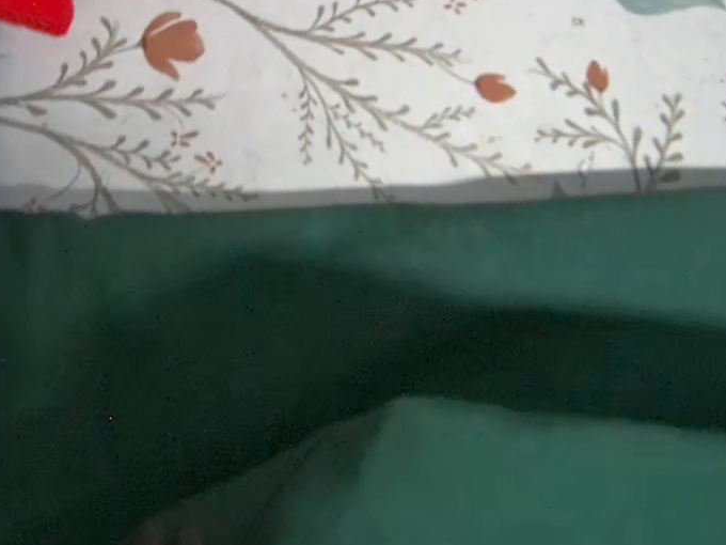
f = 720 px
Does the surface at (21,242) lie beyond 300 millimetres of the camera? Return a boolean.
False
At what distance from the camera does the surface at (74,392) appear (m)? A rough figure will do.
0.14 metres
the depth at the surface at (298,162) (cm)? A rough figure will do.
17 centimetres
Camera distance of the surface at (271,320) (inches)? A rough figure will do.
6 inches
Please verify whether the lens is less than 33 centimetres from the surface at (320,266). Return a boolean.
True
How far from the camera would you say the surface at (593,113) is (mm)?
197 millimetres
